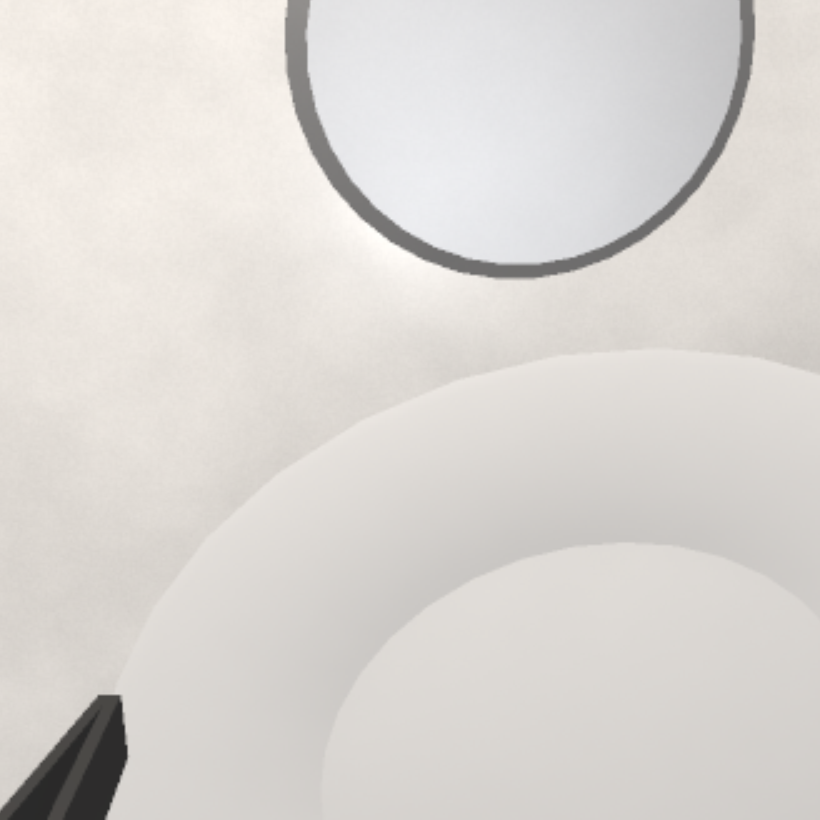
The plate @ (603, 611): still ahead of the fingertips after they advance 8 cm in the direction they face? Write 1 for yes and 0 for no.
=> 1
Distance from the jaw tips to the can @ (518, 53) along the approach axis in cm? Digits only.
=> 8.5
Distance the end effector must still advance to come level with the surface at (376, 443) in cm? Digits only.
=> 10.3
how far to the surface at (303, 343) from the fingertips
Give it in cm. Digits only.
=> 12.4
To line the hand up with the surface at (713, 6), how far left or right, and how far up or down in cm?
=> right 3.6; up 8.0
